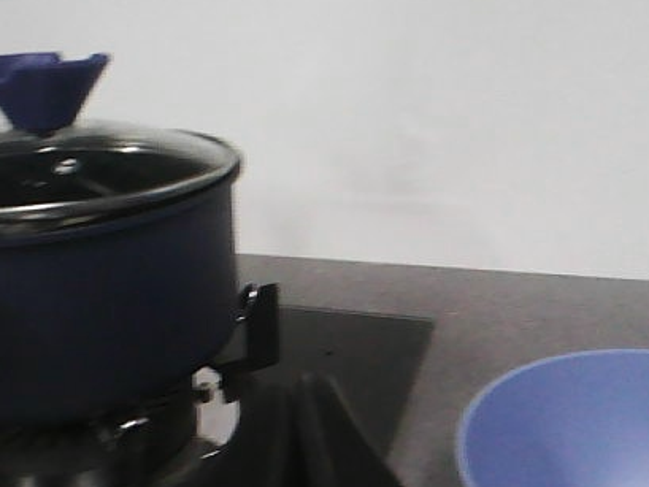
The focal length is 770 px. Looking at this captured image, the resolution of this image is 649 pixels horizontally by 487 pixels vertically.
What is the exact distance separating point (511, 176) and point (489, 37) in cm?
10.4

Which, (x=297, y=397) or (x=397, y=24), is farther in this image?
(x=397, y=24)

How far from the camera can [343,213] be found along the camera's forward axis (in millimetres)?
630

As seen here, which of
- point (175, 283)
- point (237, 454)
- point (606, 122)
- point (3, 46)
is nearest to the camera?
point (237, 454)

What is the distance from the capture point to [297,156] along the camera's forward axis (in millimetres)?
622

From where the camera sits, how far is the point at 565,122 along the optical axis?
55.9 centimetres

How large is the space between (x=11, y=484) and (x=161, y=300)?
0.116 metres

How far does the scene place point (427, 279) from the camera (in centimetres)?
58.9

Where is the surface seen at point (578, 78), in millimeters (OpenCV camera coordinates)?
(176, -115, 546)

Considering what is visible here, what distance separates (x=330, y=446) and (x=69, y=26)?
0.615 meters

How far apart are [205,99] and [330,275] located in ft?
0.574

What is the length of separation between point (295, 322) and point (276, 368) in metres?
0.057

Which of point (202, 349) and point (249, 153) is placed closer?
point (202, 349)

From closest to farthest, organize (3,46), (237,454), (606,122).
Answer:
(237,454) → (606,122) → (3,46)

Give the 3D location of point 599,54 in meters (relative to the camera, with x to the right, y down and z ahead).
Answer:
(0.187, -0.129, 0.538)

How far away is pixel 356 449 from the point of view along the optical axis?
9.1cm

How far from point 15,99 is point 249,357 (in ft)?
0.628

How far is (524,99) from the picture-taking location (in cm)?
56.1

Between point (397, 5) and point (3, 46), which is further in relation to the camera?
point (3, 46)

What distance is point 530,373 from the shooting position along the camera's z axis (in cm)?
31.9

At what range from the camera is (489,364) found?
1.547ft

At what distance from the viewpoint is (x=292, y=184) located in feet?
2.077

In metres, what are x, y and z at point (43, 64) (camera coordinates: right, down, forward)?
(-0.113, -0.072, 0.310)
